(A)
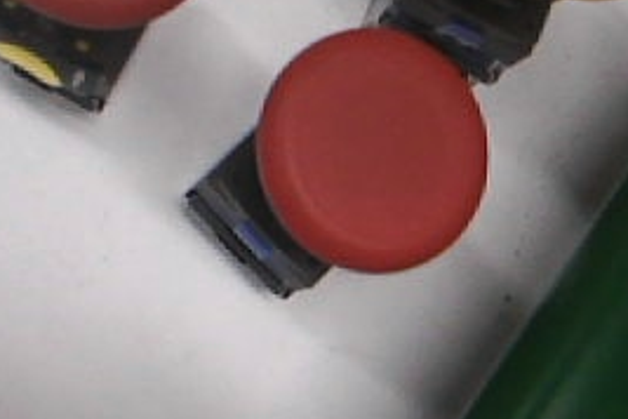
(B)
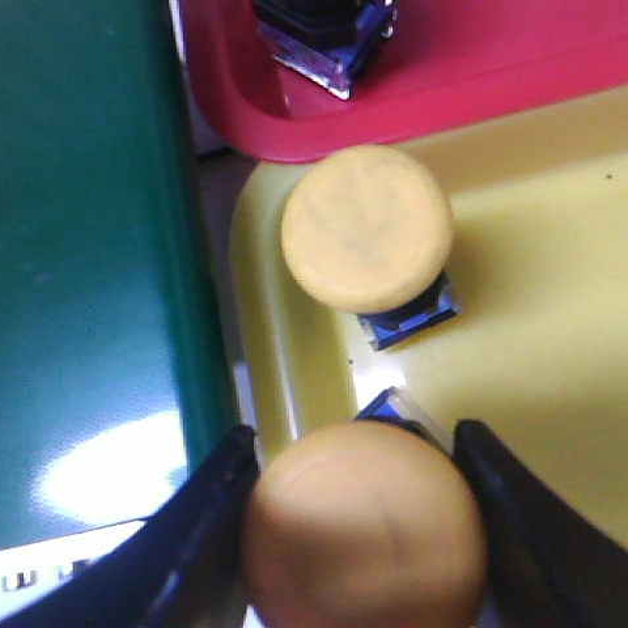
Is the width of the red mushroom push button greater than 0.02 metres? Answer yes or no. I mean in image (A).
Yes.
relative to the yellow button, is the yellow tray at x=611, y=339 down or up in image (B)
down
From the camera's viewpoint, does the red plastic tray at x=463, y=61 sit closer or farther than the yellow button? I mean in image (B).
farther
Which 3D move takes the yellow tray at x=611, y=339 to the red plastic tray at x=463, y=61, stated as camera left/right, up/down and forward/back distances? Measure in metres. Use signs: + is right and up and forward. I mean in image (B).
(-0.042, 0.094, 0.021)
